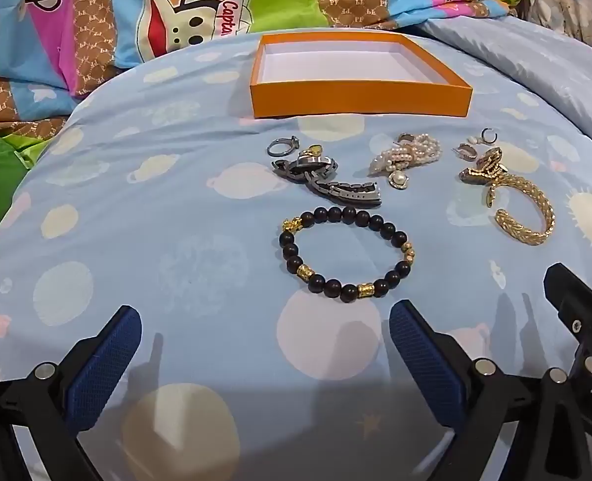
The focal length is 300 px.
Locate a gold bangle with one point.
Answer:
(527,211)

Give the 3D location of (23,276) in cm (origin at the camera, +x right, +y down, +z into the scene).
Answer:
(-18.6, 3.0, 14.6)

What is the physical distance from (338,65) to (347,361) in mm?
341

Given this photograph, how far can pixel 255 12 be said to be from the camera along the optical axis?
0.436 meters

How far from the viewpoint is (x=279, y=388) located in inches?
4.57

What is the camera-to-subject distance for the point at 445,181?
0.618ft

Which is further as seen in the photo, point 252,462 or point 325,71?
point 325,71

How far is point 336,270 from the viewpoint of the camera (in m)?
0.152

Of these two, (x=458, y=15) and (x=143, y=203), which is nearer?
(x=143, y=203)

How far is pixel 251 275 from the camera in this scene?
0.151 metres

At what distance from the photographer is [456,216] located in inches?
6.64

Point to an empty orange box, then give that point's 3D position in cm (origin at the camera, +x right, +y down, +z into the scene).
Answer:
[361,96], at (5.8, -12.1, 23.3)

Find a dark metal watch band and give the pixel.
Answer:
(326,179)

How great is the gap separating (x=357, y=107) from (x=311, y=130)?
0.050 m

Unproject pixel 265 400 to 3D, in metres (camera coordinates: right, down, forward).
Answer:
(-0.011, 0.067, 0.113)

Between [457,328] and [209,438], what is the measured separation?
0.120 metres

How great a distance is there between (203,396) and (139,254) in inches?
3.61

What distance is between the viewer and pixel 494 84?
0.310 meters

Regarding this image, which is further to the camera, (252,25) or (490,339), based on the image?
(252,25)

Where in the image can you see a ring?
(280,145)

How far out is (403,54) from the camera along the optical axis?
1.157 feet
